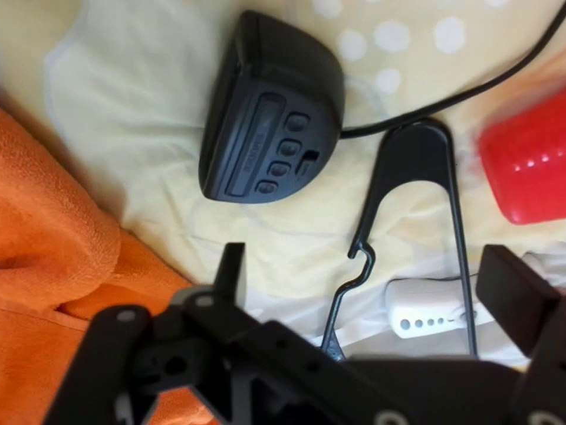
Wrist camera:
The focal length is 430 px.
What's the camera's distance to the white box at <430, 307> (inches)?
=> 14.1 in.
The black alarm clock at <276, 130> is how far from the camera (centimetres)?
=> 20.6 cm.
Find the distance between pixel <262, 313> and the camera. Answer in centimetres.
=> 37.5 cm.
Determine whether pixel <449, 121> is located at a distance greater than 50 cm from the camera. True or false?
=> False.
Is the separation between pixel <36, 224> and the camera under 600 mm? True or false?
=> True.
